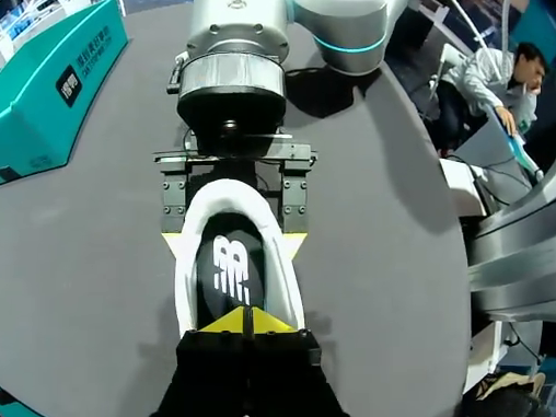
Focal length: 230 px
Input: How far back from the lens is the spot at pixel 170,45?
(A) 35.6cm
(B) 169.7cm
(C) 77.7cm
Output: (A) 35.6cm
Input: is the shoe at 278,259 nearer to camera compared to the black insole at 232,250
(A) No
(B) Yes
Output: (B) Yes
Input: The shoe at 278,259 to the black insole at 232,250, how far?
(A) 11.6cm
(B) 1.6cm
(C) 3.1cm
(D) 6.0cm
Output: (D) 6.0cm
Input: how far is it the spot at pixel 74,302 to the spot at pixel 170,45
(A) 94.6cm
(B) 48.9cm
Output: (B) 48.9cm
Input: Compare the spot at pixel 300,67 with the spot at pixel 339,166: which one is closer to the camera?
(A) the spot at pixel 300,67
(B) the spot at pixel 339,166
Output: (B) the spot at pixel 339,166
